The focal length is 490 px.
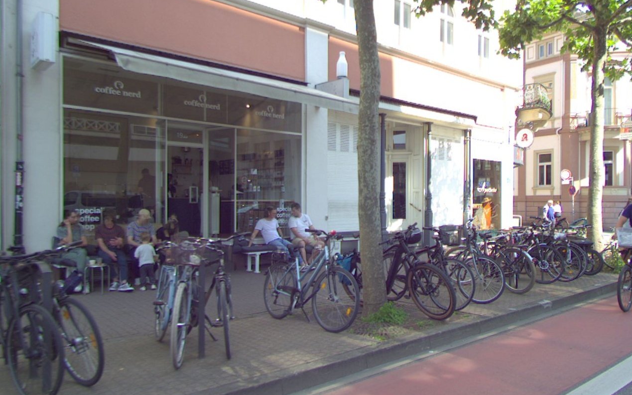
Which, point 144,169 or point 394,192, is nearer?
point 144,169

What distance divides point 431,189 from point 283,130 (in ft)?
19.7

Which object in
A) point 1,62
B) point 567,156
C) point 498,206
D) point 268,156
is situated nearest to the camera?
point 1,62

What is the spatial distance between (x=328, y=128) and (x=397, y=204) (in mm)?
6990

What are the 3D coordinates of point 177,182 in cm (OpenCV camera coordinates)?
(-429, -45, 1561)

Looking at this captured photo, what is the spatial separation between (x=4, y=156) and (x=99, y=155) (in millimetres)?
6359

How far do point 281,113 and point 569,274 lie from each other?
806 cm

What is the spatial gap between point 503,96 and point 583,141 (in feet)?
47.0

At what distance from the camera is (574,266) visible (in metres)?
9.06

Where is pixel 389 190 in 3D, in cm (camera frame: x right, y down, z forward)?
(239, -21, 1584)

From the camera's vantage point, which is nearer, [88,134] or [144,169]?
[144,169]

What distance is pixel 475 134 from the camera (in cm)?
1679

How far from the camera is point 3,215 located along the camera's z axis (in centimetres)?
786

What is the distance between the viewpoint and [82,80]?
45.5 ft

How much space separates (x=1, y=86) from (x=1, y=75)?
0.55ft

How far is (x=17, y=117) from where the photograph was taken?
26.2 feet

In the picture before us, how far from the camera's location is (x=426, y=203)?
15.3 m

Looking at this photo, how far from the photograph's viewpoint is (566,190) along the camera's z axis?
29346 mm

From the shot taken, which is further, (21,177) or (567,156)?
(567,156)

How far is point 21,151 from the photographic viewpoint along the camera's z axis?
8.03 m

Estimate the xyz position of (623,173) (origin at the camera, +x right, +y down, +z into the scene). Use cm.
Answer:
(1829, -141, 2866)

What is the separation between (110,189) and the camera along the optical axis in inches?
564

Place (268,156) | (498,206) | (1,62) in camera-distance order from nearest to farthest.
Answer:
(1,62) → (268,156) → (498,206)
